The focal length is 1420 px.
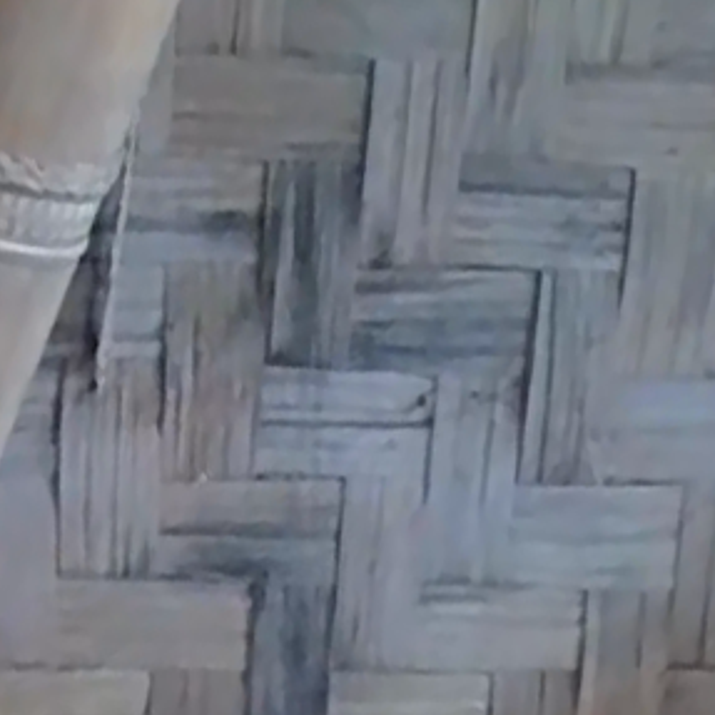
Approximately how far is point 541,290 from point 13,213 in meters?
0.223

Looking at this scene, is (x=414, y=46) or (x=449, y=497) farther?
(x=449, y=497)

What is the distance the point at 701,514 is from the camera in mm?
626

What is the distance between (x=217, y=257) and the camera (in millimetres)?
567

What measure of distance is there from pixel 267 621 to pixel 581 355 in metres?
0.177

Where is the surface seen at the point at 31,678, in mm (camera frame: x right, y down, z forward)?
(-142, 139, 624)

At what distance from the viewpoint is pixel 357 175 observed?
22.13 inches

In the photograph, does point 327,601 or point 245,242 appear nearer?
point 245,242

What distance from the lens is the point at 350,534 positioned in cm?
61.9

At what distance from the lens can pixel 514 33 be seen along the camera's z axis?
1.809 ft

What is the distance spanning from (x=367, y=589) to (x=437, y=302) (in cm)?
13.1

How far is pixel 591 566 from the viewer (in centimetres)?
63.1

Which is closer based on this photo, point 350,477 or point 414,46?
point 414,46

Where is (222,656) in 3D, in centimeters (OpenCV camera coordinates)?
(-5.9, 12.9, 62.7)

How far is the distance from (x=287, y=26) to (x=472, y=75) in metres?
0.075

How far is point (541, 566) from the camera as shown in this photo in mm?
629

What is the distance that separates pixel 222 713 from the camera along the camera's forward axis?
0.634 metres

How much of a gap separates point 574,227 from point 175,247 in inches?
6.34

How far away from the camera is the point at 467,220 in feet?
1.876

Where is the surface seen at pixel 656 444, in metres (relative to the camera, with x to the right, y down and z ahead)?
(0.126, 0.036, 0.613)

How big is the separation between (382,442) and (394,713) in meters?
0.125
